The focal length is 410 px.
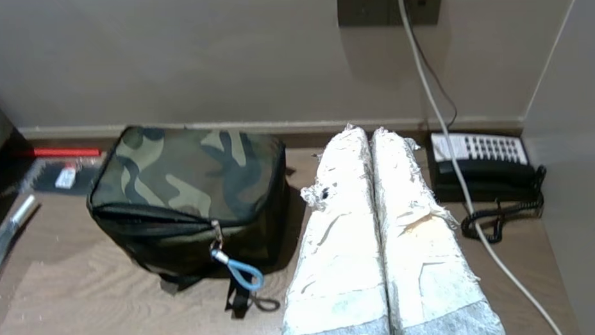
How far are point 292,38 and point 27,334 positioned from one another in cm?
71.8

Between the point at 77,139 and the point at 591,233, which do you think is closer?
the point at 591,233

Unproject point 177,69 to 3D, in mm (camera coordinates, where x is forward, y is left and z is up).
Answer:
(836, 235, 193)

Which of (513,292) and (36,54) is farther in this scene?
(36,54)

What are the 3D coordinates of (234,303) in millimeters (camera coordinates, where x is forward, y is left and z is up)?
(754, 111, -244)

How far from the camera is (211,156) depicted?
751mm

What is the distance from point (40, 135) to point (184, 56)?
1.504 ft

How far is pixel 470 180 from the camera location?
0.802m

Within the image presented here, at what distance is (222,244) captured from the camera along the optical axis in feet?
2.246

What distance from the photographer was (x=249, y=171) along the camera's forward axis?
72.9cm

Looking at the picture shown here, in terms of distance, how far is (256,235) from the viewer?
2.322ft

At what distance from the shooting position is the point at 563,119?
697 mm

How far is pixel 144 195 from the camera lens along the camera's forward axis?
28.27 inches

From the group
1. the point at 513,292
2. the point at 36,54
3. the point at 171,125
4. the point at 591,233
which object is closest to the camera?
the point at 591,233

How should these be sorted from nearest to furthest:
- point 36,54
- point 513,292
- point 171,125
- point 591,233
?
point 591,233
point 513,292
point 36,54
point 171,125

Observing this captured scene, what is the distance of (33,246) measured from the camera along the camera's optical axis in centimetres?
90.0

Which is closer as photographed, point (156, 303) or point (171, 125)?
point (156, 303)

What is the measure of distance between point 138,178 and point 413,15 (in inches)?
21.72

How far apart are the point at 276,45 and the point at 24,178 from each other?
2.251 feet

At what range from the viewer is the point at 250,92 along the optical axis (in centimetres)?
86.9

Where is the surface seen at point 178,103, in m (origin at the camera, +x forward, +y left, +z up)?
(0.909, 0.252, 0.138)

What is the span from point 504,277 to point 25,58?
1.004 meters

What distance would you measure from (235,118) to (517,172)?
1.979 ft
